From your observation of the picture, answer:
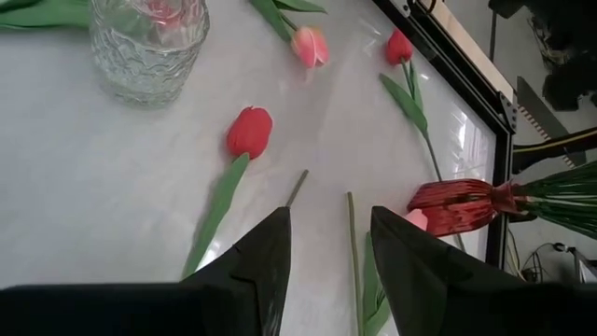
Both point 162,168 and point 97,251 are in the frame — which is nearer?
point 97,251

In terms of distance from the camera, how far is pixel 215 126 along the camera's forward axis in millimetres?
259

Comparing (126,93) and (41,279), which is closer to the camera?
(41,279)

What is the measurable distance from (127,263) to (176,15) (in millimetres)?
159

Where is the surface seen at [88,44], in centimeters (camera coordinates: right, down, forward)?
(-15.9, -9.3, 22.0)

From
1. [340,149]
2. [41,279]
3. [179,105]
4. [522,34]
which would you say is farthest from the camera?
[522,34]

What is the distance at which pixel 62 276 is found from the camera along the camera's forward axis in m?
0.180

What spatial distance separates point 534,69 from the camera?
10.426 ft

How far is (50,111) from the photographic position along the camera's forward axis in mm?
198

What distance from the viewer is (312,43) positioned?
0.303 metres

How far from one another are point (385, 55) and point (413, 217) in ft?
0.759

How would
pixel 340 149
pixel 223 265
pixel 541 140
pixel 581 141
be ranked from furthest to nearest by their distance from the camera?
1. pixel 541 140
2. pixel 581 141
3. pixel 340 149
4. pixel 223 265

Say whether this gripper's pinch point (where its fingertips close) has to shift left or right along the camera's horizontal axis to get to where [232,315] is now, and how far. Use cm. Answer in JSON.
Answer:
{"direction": "left", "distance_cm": 2.1}

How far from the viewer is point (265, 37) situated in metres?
0.315

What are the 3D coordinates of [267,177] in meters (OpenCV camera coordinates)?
(-0.032, 0.006, 0.274)

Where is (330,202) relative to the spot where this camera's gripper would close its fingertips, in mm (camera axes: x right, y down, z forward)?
(17, 13, 197)

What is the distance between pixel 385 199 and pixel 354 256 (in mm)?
83

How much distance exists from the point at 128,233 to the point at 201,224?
0.162ft

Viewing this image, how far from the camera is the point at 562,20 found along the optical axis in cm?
22.6

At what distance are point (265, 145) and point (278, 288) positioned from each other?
0.623 ft

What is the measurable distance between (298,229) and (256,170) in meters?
0.066

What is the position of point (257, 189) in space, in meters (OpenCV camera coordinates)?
(-0.040, 0.016, 0.267)

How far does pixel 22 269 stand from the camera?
17.1 centimetres

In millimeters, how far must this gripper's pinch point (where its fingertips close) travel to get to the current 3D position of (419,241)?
37

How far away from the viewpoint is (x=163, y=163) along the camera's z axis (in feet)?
0.751

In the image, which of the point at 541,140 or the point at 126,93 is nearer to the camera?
the point at 126,93

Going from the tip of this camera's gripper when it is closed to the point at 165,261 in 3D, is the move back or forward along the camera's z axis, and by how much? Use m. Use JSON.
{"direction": "forward", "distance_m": 0.103}
